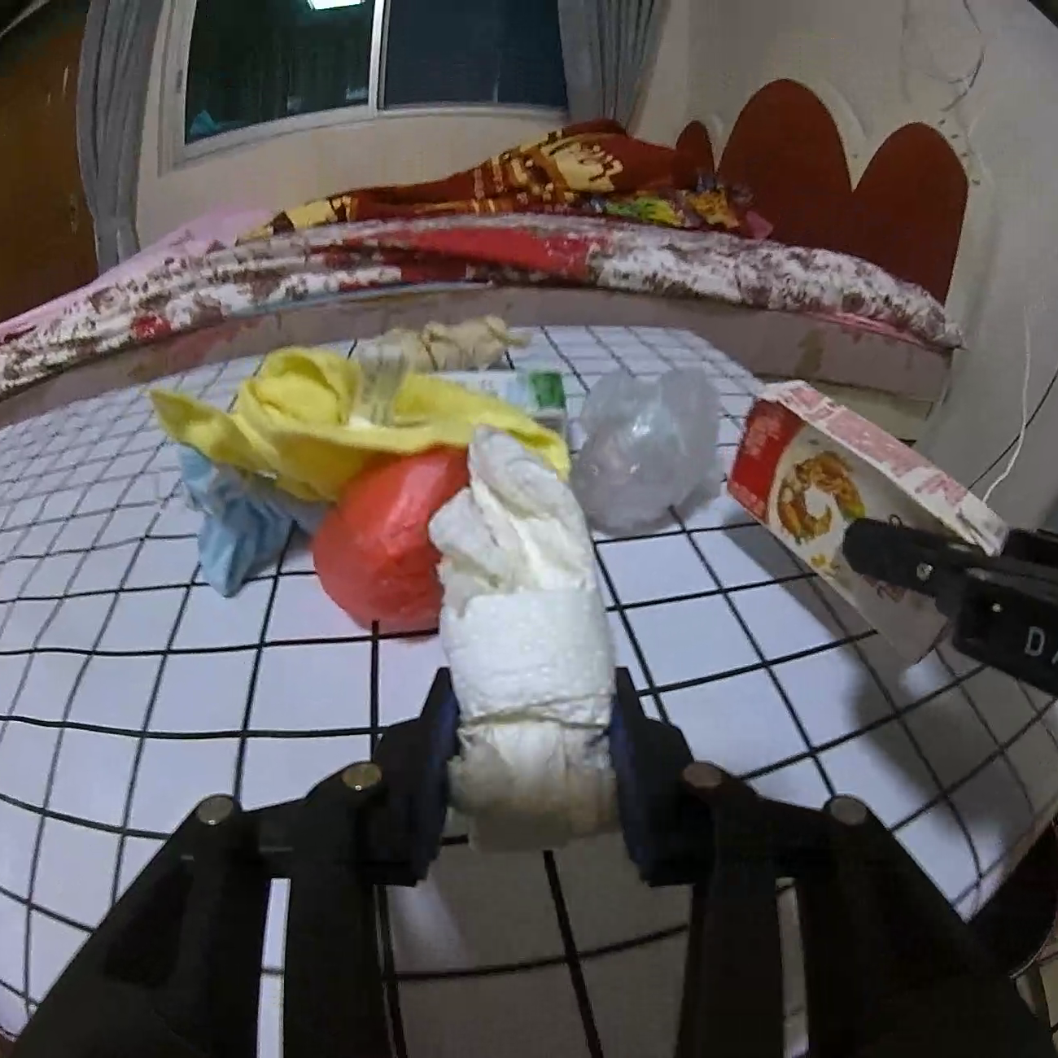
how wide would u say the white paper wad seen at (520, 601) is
Around 37 mm.
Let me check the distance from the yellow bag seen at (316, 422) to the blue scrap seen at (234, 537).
Around 64 mm.
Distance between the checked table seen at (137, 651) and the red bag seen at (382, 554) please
Around 123 mm.
